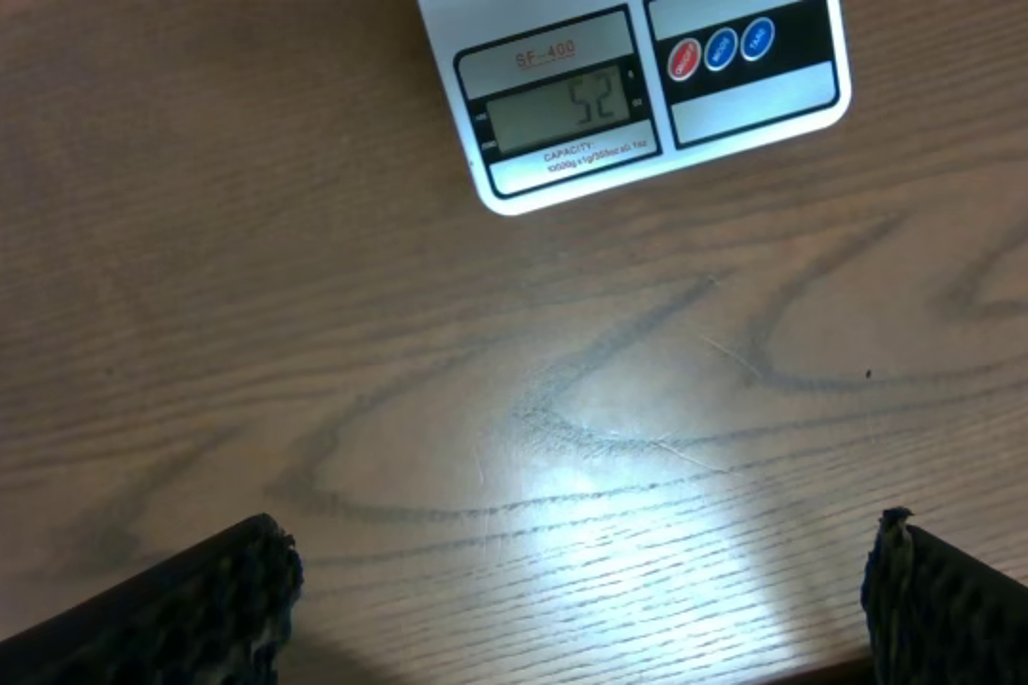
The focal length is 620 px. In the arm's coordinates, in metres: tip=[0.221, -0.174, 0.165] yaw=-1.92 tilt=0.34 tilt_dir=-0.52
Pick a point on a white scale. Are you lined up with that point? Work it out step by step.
White scale: pixel (610, 94)
Spot straight below the gripper: (560, 370)
Gap right in the picture ≈ 0.018 m
Gap up in the picture ≈ 0.110 m
Picture right, in the arm's axes = (cos(yaw), sin(yaw)) = (cos(-1.92), sin(-1.92)) = (-0.342, -0.940)
Picture up, in the arm's axes = (-sin(yaw), cos(yaw)) = (0.940, -0.342)
Move = gap right × picture right + gap up × picture up = 0.018 × (-0.342, -0.940) + 0.110 × (0.940, -0.342) = (0.097, -0.055) m
New position = tip + move = (0.221, -0.174) + (0.097, -0.055) = (0.318, -0.229) m
Distance to move = √(0.097² + (-0.055)²) = 0.112 m
Lined up (within 0.02 m)? 0.112 ≥ 0.02, so no
